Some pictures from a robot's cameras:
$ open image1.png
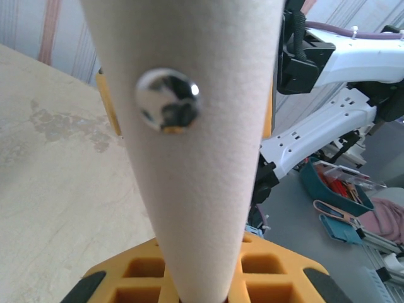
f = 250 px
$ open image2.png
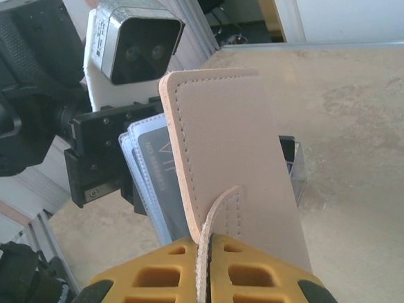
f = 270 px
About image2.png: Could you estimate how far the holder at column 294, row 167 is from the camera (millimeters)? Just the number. 385
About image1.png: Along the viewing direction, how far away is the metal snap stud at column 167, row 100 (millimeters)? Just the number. 39
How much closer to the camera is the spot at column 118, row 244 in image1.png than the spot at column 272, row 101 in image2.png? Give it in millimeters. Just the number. 229
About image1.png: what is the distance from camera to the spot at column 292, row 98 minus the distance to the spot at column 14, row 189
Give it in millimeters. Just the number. 358
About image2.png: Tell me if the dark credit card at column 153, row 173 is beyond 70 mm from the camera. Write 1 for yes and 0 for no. 1
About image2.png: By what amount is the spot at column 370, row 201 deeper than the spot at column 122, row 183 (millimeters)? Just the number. 160
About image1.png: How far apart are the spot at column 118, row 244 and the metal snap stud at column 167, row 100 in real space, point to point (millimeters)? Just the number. 368
